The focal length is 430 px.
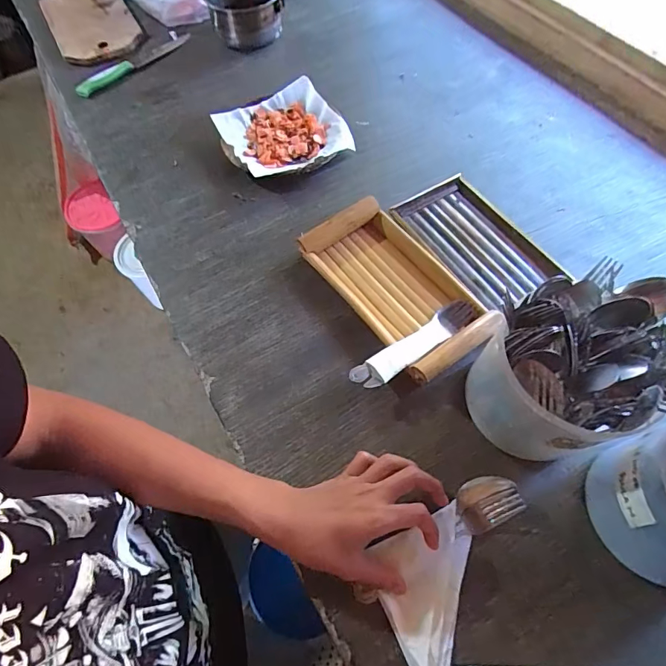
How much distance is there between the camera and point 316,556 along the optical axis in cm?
37.2

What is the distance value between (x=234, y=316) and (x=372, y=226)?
0.742 feet

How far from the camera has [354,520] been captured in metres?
0.382

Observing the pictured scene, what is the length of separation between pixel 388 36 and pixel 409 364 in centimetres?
68.9

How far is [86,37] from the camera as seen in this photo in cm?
82.9

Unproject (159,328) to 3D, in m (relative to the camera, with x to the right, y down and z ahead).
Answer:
(-0.665, -0.020, 1.623)

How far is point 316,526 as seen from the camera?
378 millimetres

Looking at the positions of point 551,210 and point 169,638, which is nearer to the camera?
point 169,638

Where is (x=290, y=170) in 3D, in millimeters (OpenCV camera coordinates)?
(-67, -251, 657)

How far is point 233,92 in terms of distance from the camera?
2.771 feet

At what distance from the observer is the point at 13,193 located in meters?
1.952

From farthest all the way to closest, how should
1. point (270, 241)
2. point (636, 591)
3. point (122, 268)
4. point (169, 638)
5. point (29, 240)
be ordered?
point (29, 240) > point (122, 268) > point (270, 241) > point (636, 591) > point (169, 638)

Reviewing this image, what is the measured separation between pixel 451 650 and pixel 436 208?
514 millimetres

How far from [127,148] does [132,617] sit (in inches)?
26.21

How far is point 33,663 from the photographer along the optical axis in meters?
0.216

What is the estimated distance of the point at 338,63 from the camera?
805 millimetres

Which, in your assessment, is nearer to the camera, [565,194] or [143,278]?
[565,194]

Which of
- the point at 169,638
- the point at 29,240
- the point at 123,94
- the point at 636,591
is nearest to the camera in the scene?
the point at 169,638

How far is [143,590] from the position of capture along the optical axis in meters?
0.327

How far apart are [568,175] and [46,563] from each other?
757 mm

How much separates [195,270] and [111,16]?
662 millimetres

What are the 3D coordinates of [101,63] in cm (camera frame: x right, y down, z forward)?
(-42.7, -49.7, 77.1)
